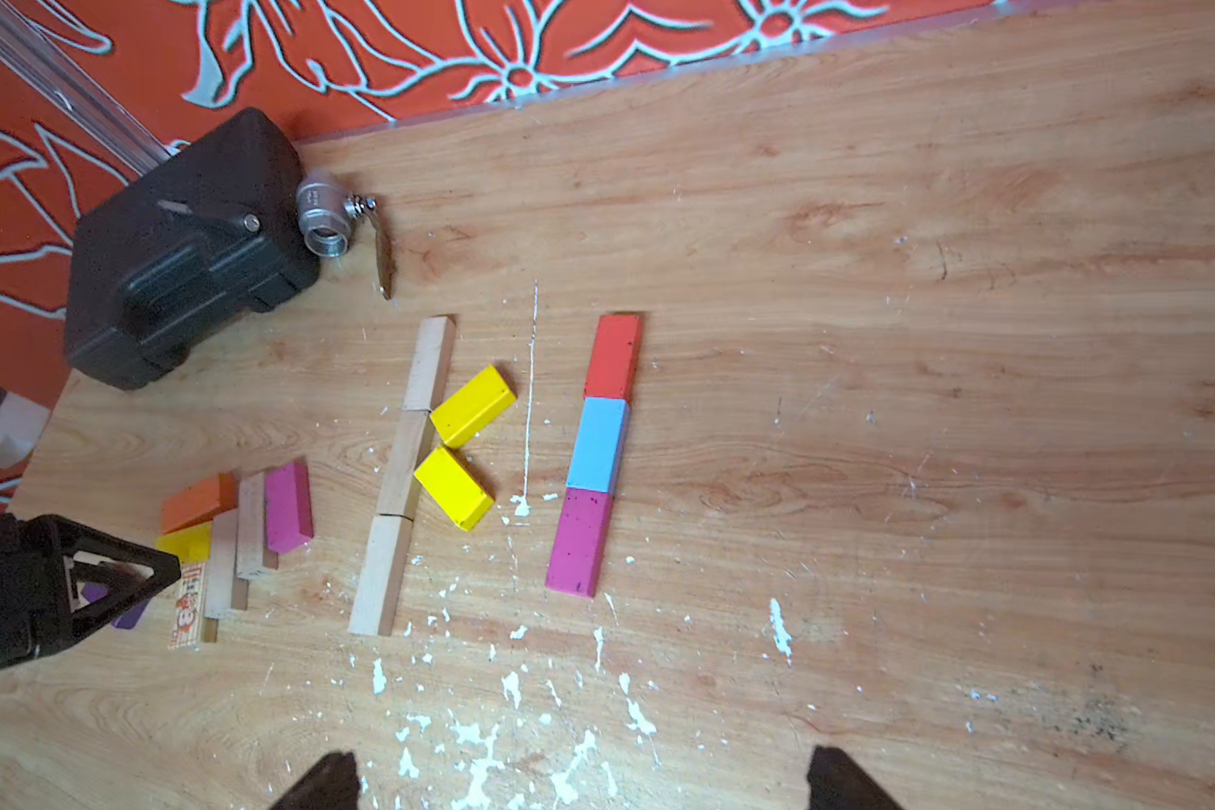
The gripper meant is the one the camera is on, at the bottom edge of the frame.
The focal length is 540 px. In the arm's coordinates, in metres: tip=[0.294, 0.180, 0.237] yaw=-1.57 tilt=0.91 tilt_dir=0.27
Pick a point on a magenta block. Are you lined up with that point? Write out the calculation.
Magenta block: at (586, 508)
Where the gripper would land, going straight down: (718, 742)
Offset right in the picture ≈ -0.070 m
Offset up in the picture ≈ 0.124 m
Picture right, in the arm's axes = (cos(yaw), sin(yaw)) = (cos(-1.57), sin(-1.57)) = (0.001, -1.000)
Picture up, in the arm's axes = (-sin(yaw), cos(yaw)) = (1.000, 0.001)
Move = offset right × picture right + offset up × picture up = -0.070 × (0.001, -1.000) + 0.124 × (1.000, 0.001) = (0.124, 0.070) m
Goal = tip + move = (0.294, 0.180) + (0.124, 0.070) = (0.418, 0.250) m
Length of the move = √(0.124² + 0.070²) = 0.142 m
Lined up (within 0.02 m)? 0.142 ≥ 0.02, so no
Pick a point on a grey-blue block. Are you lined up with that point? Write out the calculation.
Grey-blue block: at (603, 425)
Where the gripper would land, going straight down: (718, 742)
Offset right in the picture ≈ -0.058 m
Offset up in the picture ≈ 0.177 m
Picture right, in the arm's axes = (cos(yaw), sin(yaw)) = (cos(-1.57), sin(-1.57)) = (0.001, -1.000)
Picture up, in the arm's axes = (-sin(yaw), cos(yaw)) = (1.000, 0.001)
Move = offset right × picture right + offset up × picture up = -0.058 × (0.001, -1.000) + 0.177 × (1.000, 0.001) = (0.177, 0.058) m
Goal = tip + move = (0.294, 0.180) + (0.177, 0.058) = (0.471, 0.238) m
Length of the move = √(0.177² + 0.058²) = 0.186 m
Lined up (within 0.02 m)? 0.186 ≥ 0.02, so no
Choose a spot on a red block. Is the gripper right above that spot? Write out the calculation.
Red block: at (613, 360)
Where the gripper would land, going straight down: (718, 742)
Offset right in the picture ≈ -0.050 m
Offset up in the picture ≈ 0.222 m
Picture right, in the arm's axes = (cos(yaw), sin(yaw)) = (cos(-1.57), sin(-1.57)) = (0.001, -1.000)
Picture up, in the arm's axes = (-sin(yaw), cos(yaw)) = (1.000, 0.001)
Move = offset right × picture right + offset up × picture up = -0.050 × (0.001, -1.000) + 0.222 × (1.000, 0.001) = (0.222, 0.050) m
Goal = tip + move = (0.294, 0.180) + (0.222, 0.050) = (0.516, 0.230) m
Length of the move = √(0.222² + 0.050²) = 0.228 m
Lined up (within 0.02 m)? 0.228 ≥ 0.02, so no
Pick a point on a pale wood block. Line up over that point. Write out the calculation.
Pale wood block: at (371, 619)
Where the gripper would land, going straight down: (718, 742)
Offset right in the picture ≈ -0.220 m
Offset up in the picture ≈ 0.066 m
Picture right, in the arm's axes = (cos(yaw), sin(yaw)) = (cos(-1.57), sin(-1.57)) = (0.001, -1.000)
Picture up, in the arm's axes = (-sin(yaw), cos(yaw)) = (1.000, 0.001)
Move = offset right × picture right + offset up × picture up = -0.220 × (0.001, -1.000) + 0.066 × (1.000, 0.001) = (0.066, 0.220) m
Goal = tip + move = (0.294, 0.180) + (0.066, 0.220) = (0.360, 0.400) m
Length of the move = √(0.066² + 0.220²) = 0.230 m
Lined up before the move (within 0.02 m)? 0.230 ≥ 0.02, so no
